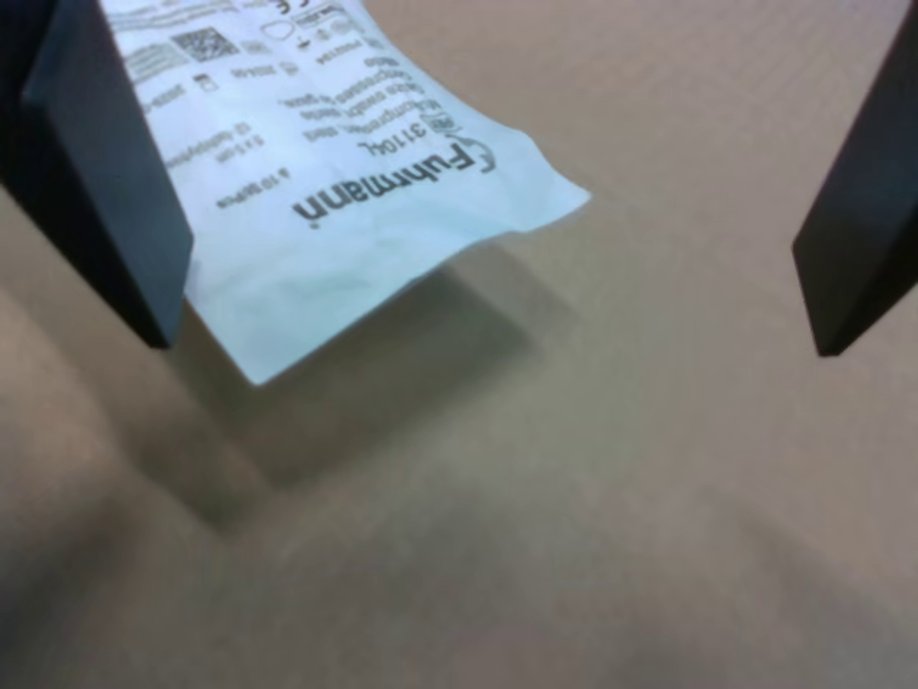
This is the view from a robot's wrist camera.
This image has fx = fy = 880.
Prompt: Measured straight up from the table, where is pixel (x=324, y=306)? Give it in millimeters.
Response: 28 millimeters.

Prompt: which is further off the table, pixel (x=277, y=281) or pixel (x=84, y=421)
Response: Pixel (x=277, y=281).

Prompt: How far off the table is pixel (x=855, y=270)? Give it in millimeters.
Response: 63 millimeters.

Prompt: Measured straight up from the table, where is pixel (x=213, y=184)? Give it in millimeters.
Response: 30 millimeters.

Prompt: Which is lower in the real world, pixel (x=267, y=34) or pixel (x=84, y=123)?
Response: Pixel (x=267, y=34).

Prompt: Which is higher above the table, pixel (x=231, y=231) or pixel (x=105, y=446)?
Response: Pixel (x=231, y=231).

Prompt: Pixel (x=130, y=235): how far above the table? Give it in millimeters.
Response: 46 millimeters.

